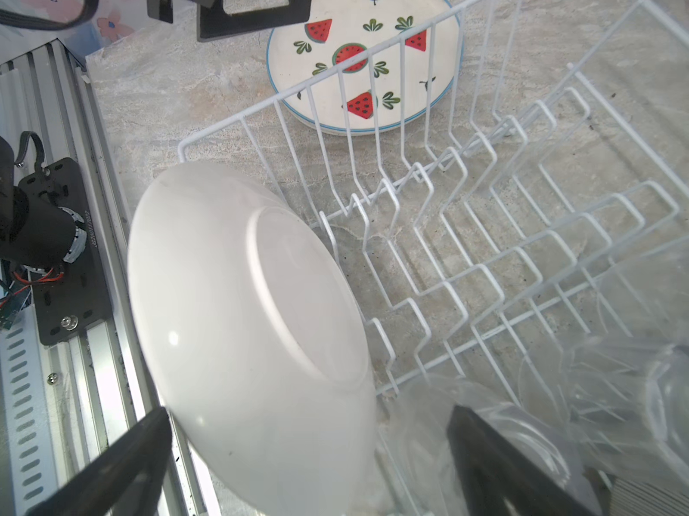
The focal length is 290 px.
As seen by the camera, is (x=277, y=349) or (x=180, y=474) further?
(x=180, y=474)

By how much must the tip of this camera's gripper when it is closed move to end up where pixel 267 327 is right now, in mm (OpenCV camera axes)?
(-18, -25, 19)

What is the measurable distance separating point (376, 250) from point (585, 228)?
0.630 feet

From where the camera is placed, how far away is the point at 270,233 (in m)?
0.14

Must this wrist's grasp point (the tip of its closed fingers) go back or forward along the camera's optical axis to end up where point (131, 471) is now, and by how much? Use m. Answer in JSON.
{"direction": "back", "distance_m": 0.026}

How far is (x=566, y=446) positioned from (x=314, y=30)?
0.40m

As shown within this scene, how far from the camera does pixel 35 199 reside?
0.766 feet

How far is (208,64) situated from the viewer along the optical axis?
14.06 inches

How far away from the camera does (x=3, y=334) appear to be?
0.839 ft

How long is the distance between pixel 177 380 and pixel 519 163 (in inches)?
13.70

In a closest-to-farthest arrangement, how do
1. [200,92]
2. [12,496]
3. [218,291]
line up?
[218,291] → [12,496] → [200,92]

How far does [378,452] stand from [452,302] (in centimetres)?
13.5

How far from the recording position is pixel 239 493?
0.09m

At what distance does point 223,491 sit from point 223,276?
21.8 cm

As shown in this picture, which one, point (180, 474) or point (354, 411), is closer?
point (354, 411)

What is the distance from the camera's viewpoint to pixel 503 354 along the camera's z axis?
26.5 centimetres

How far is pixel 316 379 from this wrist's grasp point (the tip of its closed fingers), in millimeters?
29

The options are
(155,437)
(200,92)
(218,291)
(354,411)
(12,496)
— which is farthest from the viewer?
(200,92)

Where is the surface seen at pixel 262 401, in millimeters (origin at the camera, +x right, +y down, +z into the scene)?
(-30, 49, 102)

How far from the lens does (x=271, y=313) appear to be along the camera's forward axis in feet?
0.38

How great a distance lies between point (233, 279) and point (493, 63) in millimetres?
389

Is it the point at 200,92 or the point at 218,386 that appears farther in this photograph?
the point at 200,92

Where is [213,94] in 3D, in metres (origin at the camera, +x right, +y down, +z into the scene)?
(-0.164, -0.190, 0.343)

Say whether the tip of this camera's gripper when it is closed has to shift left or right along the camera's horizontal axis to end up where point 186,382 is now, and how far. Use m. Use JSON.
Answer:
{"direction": "left", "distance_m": 0.038}

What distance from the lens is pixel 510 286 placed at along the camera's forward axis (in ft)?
0.92

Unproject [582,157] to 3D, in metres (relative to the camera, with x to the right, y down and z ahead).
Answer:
(0.233, -0.094, 0.320)

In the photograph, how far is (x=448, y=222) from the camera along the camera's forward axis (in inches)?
11.75
